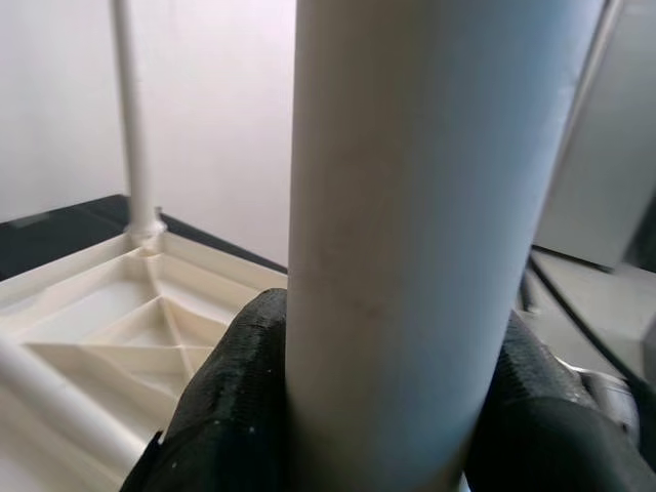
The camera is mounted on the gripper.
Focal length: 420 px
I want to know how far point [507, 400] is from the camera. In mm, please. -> 59 mm.
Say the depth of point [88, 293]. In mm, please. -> 427 mm.
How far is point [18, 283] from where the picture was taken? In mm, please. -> 390 mm.
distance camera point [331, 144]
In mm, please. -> 55 mm.
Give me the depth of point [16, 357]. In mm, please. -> 288 mm.
